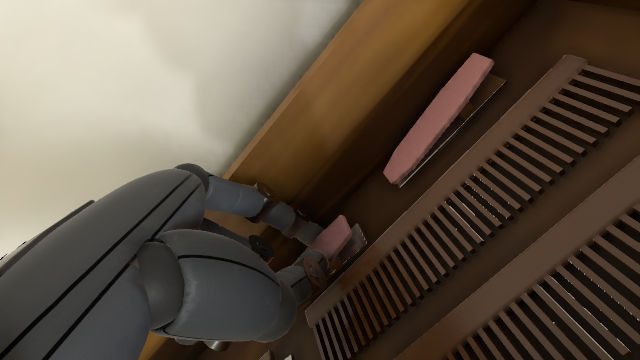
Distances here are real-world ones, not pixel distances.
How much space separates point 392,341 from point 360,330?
0.014m

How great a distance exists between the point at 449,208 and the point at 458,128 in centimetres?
3.8

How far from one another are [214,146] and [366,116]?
90mm

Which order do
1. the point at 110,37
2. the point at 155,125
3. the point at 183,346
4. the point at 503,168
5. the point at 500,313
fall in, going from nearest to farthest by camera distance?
the point at 500,313 → the point at 503,168 → the point at 110,37 → the point at 155,125 → the point at 183,346

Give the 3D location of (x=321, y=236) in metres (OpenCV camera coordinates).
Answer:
(0.001, 0.027, 0.163)

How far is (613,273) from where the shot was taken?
0.088 m

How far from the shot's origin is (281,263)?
0.646 ft

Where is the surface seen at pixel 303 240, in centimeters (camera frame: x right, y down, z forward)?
(-0.8, 2.9, 16.6)

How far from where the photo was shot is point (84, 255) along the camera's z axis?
0.210 feet

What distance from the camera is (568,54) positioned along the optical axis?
0.125 m

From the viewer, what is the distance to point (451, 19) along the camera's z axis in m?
0.151

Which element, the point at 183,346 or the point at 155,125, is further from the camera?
the point at 183,346

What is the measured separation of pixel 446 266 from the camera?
0.412 feet

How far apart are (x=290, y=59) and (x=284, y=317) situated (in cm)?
13.4

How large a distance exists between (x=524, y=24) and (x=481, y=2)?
2.1 cm

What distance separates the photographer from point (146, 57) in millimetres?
166

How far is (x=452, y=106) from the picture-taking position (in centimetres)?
14.3

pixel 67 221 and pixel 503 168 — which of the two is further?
pixel 503 168

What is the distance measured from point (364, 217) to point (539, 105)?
85 millimetres

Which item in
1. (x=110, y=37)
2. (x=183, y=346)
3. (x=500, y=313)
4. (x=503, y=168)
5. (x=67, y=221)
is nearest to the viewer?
(x=67, y=221)

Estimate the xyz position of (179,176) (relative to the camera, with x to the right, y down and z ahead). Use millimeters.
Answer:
(-42, -1, 104)

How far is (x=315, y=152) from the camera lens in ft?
0.558

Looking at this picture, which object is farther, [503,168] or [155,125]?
[155,125]
